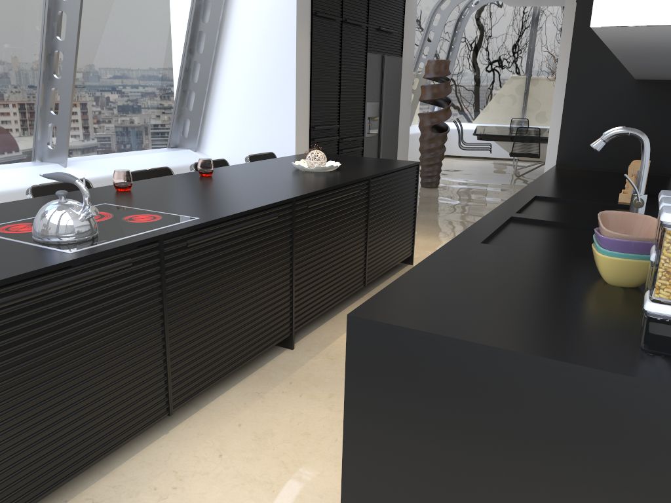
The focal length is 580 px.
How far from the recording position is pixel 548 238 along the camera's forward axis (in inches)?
92.3

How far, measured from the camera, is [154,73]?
222 inches

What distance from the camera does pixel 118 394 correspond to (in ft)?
6.94

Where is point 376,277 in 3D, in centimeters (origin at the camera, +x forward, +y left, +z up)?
(418, -29, -19)

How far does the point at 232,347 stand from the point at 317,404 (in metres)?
0.47

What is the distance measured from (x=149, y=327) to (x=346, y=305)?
187 cm

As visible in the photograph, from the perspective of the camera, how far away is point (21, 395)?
175cm

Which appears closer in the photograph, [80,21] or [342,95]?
[80,21]

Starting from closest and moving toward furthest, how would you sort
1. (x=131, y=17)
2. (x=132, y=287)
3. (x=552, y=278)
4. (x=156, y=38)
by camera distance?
(x=552, y=278) → (x=132, y=287) → (x=131, y=17) → (x=156, y=38)

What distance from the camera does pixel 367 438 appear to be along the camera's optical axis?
151cm

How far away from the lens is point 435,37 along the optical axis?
10.7 metres

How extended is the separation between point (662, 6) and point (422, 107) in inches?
462

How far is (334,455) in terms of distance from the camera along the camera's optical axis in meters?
2.30

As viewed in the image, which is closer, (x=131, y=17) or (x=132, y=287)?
(x=132, y=287)

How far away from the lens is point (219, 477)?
2151 millimetres

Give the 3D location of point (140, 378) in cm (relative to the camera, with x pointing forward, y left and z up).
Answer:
(219, 74, -48)

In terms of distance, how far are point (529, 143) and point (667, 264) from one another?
342 inches

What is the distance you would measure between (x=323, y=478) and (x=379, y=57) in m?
5.71

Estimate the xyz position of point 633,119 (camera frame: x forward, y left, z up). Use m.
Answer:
(4.33, -2.22, 0.98)

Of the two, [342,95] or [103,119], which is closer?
[103,119]

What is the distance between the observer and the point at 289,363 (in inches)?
120

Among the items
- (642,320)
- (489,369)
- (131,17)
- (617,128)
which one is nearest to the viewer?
(489,369)

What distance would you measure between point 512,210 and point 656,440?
1.73 meters
